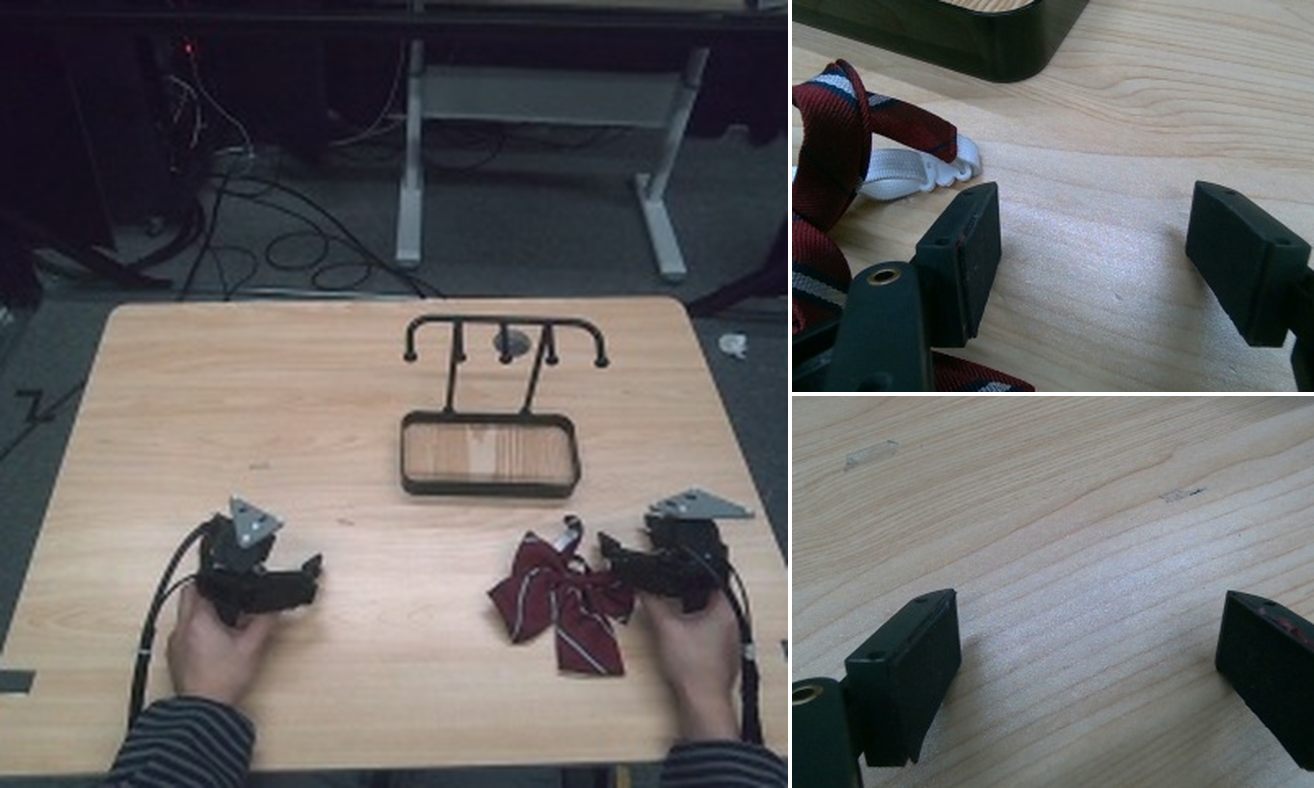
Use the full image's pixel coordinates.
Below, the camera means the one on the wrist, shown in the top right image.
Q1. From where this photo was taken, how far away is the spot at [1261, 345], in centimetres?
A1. Roughly 6.9 cm.

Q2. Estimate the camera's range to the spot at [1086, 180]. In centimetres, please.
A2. About 12.0 cm from the camera.

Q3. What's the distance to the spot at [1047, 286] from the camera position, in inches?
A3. Estimated at 4.1 in.

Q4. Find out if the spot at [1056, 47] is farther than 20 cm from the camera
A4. No.

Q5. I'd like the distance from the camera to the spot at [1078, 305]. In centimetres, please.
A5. 10.0 cm.

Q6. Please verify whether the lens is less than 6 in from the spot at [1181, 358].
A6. Yes.

